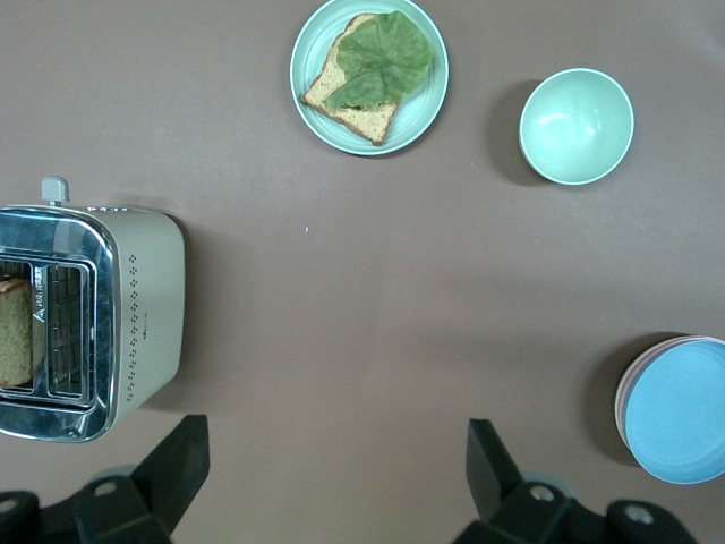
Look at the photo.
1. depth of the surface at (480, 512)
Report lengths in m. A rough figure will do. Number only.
0.13
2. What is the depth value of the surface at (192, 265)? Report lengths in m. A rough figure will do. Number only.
0.61
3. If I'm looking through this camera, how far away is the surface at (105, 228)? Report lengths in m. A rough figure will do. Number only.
0.44
